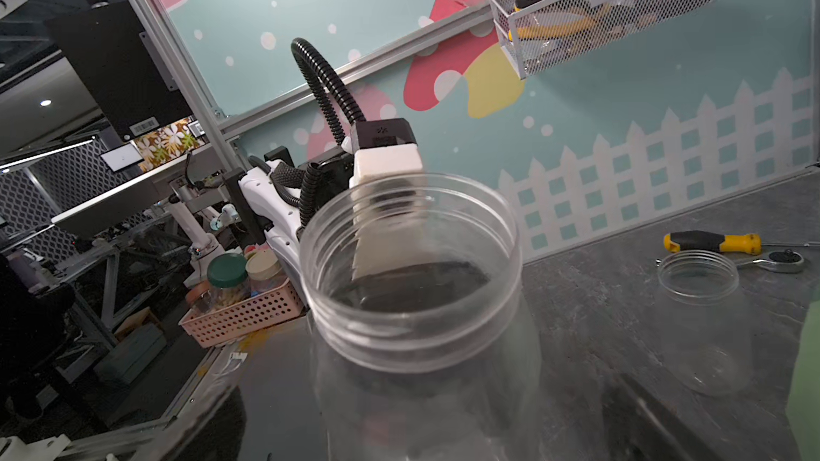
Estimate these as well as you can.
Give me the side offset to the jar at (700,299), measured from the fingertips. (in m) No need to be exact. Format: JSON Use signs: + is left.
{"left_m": -0.26}
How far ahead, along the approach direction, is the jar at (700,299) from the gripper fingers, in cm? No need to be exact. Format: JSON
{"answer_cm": 20}
